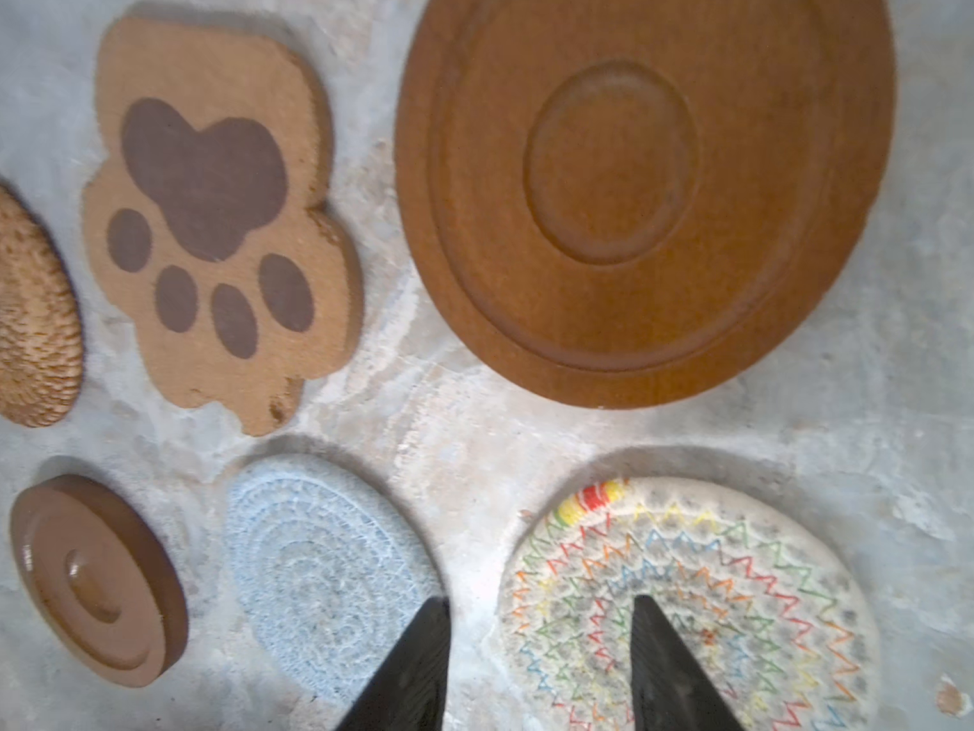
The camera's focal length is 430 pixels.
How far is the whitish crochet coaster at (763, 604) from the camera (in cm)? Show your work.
Physical size ≈ 10.3 cm
Edges: (499, 604), (866, 604)
Apparent size = 866 − 499 = 367 px
Depth = focal length × physical size ÷ apparent size = 430 × 10.3 ÷ 367 = 12.1 cm
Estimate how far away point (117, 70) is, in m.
0.135
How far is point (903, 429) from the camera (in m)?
0.102
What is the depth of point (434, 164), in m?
0.109
